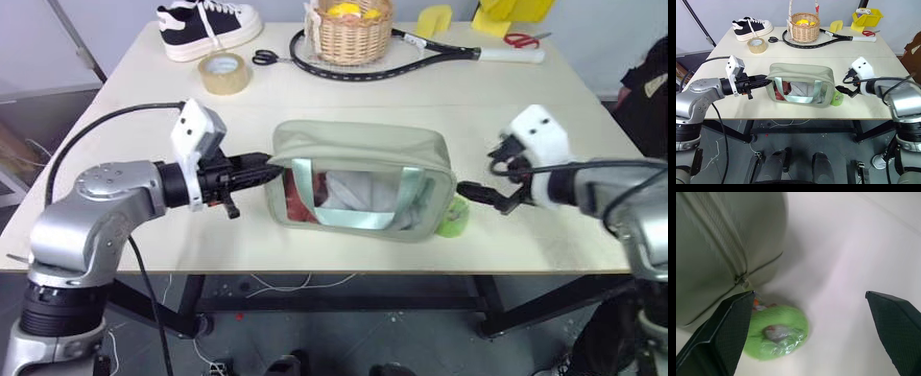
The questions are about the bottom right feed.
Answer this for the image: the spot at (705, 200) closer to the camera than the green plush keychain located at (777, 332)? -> Yes
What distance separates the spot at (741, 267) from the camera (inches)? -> Approximately 3.8in
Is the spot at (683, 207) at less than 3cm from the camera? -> No
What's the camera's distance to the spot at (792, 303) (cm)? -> Approximately 18.4cm
